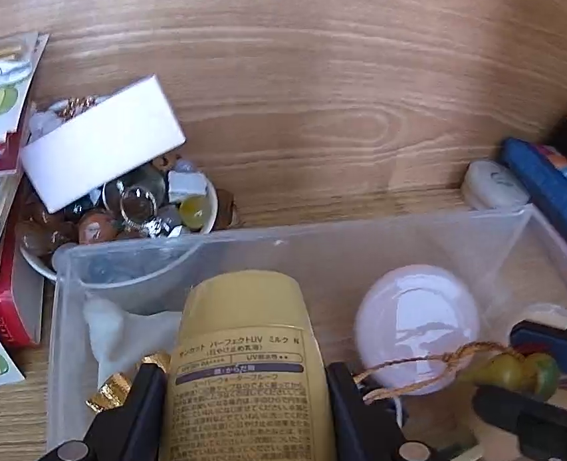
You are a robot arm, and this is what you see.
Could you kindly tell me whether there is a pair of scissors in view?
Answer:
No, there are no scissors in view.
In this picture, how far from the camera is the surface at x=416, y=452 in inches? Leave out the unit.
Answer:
2.9
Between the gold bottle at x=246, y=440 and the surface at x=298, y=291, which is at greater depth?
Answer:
surface at x=298, y=291
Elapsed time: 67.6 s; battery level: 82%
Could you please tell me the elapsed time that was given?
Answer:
67.6 s
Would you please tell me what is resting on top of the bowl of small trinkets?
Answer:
A white rectangular object is resting on top of the bowl of small trinkets.
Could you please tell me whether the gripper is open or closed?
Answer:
Partly open, fingers either side of a bottle
